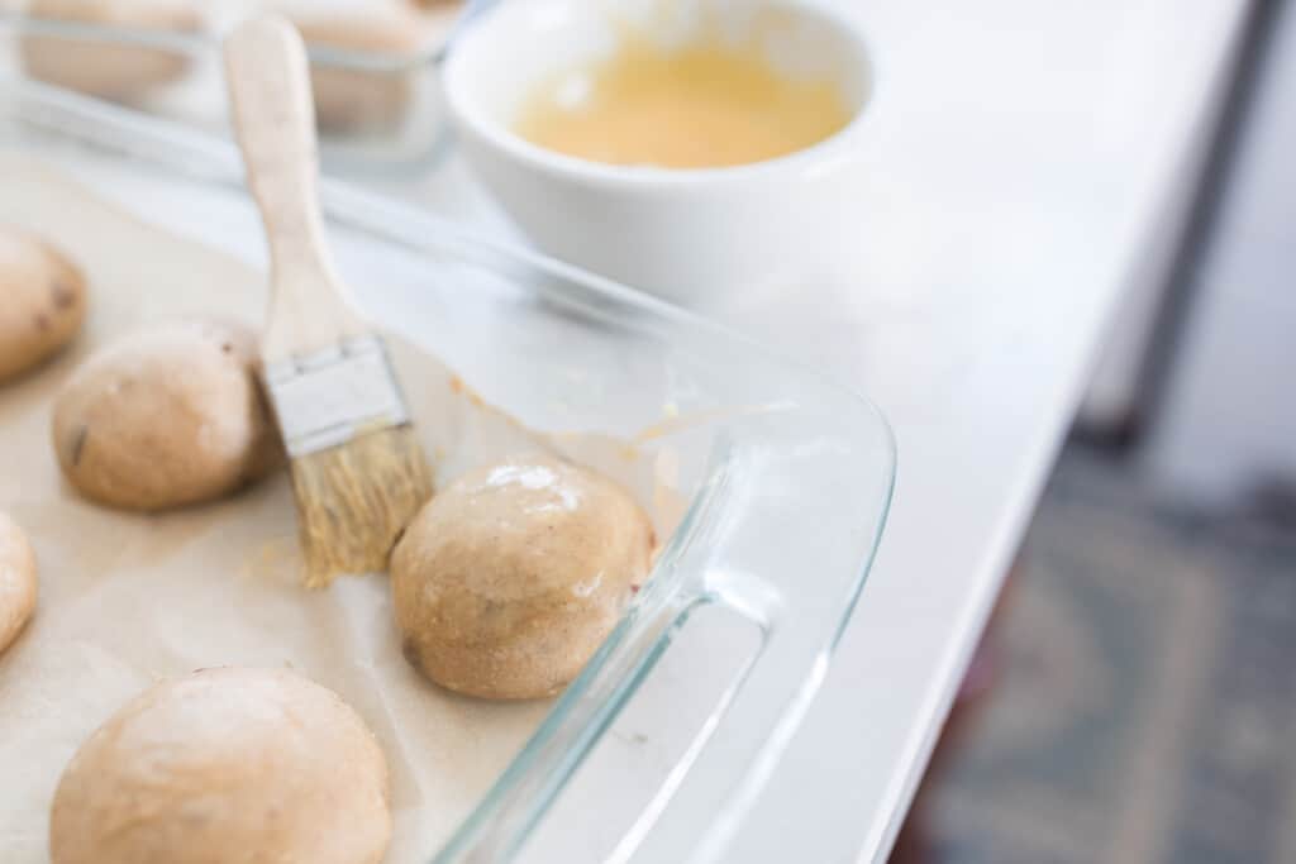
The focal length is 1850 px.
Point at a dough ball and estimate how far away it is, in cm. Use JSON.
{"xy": [517, 577], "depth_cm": 48.3}
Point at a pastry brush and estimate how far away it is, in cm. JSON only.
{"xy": [318, 330], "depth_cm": 54.6}
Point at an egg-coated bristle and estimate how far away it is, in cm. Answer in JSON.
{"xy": [358, 501], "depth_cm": 52.3}
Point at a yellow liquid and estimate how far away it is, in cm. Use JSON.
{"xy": [681, 108], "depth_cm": 66.7}
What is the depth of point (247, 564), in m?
0.525
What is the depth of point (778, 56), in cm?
65.3
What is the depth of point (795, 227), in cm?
57.7
